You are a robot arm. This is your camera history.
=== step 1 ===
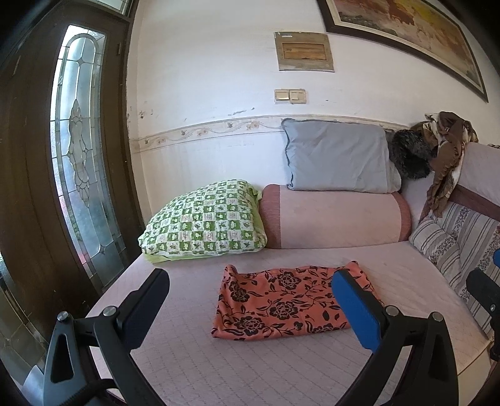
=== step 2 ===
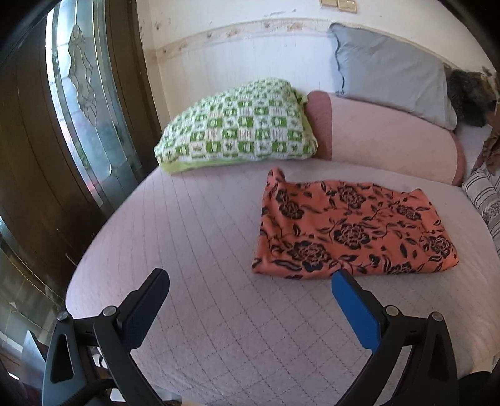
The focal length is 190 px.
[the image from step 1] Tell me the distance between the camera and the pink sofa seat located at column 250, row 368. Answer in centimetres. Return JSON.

{"result_cm": 32.9}

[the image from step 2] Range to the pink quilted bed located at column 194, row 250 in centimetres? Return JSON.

{"result_cm": 37.8}

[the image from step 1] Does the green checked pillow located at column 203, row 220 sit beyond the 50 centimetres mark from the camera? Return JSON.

{"result": true}

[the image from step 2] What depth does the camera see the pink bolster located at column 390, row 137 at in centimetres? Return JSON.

{"result_cm": 53.5}

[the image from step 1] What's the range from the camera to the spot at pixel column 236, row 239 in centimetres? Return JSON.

{"result_cm": 74.8}

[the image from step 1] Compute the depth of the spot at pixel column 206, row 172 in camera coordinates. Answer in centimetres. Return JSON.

{"result_cm": 116.1}

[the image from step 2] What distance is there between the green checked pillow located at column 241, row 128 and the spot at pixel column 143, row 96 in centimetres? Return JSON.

{"result_cm": 79.3}

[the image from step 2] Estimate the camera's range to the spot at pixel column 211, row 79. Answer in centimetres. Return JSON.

{"result_cm": 86.2}

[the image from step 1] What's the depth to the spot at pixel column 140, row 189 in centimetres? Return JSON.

{"result_cm": 123.1}

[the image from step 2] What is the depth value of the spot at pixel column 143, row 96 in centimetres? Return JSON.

{"result_cm": 84.0}

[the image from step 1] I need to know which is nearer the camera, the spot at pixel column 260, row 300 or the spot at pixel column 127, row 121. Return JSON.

{"result": "spot at pixel column 260, row 300"}

